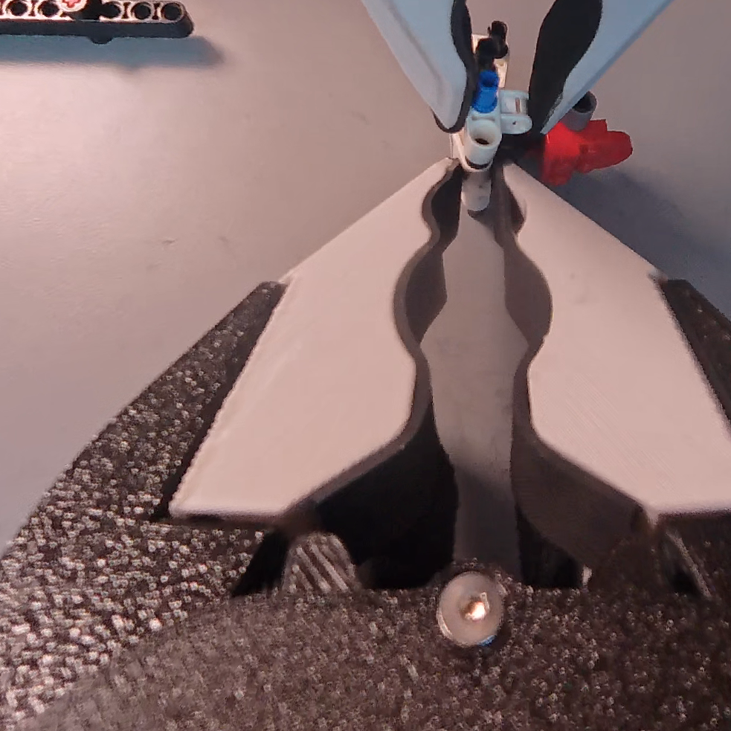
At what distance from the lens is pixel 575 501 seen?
0.237 feet

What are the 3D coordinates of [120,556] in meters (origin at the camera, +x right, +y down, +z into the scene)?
(-0.023, 0.017, 0.072)

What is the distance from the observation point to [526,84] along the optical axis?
0.167 metres

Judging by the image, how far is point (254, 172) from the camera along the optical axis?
17.1 cm

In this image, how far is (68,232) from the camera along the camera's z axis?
17.3 centimetres

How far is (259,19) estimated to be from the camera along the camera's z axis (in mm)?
178

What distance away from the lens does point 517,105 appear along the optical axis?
11.9 cm

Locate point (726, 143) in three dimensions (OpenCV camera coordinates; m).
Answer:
(0.113, -0.069, 0.159)

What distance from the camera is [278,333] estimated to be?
9.2cm

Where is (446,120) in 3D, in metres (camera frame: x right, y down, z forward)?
(0.017, -0.054, 0.121)

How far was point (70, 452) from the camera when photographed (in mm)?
165

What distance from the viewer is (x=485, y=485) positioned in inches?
6.09
